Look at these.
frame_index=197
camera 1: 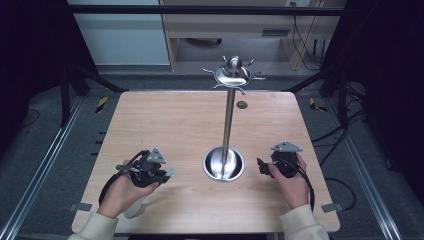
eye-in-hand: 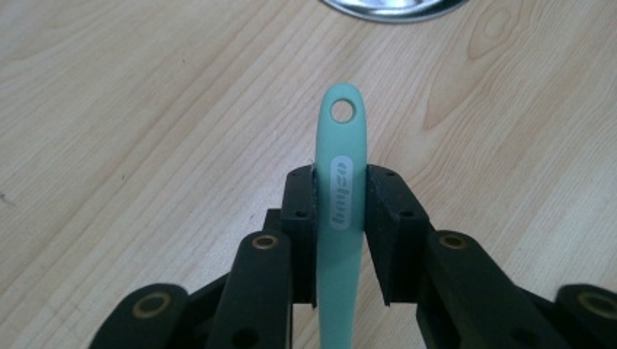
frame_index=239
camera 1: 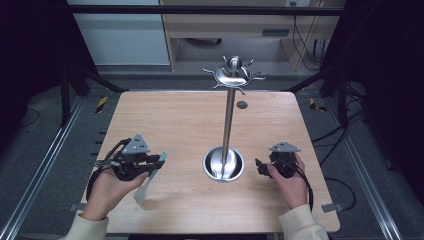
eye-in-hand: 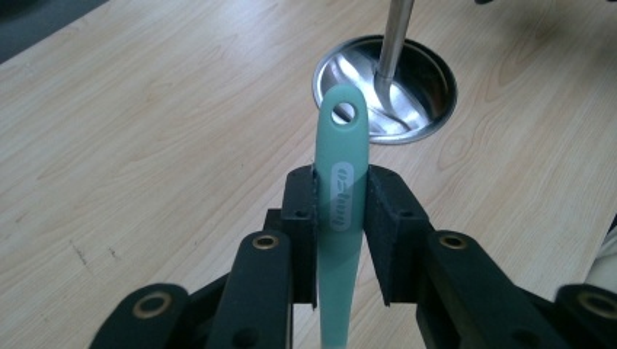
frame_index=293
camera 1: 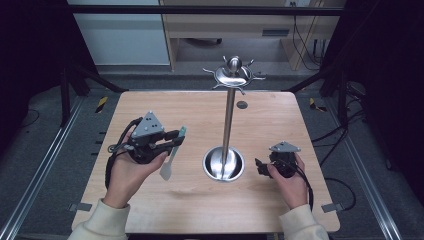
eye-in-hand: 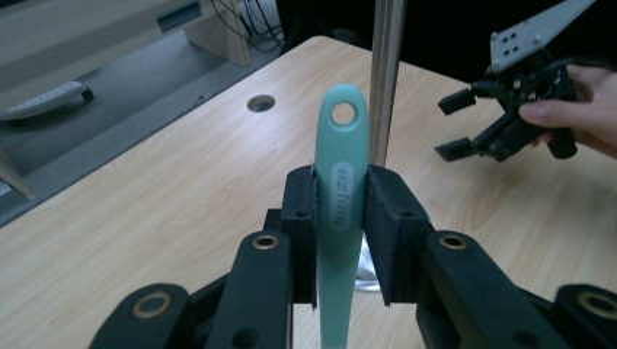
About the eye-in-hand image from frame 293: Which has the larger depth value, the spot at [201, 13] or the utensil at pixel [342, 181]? the spot at [201, 13]
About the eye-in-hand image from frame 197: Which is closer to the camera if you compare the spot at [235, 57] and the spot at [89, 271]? the spot at [89, 271]
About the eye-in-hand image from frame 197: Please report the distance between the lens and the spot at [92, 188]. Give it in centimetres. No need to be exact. 18 centimeters
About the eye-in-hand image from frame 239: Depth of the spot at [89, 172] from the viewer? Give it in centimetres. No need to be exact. 30 centimeters
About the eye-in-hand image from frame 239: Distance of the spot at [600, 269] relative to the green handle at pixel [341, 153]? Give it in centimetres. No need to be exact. 27 centimeters
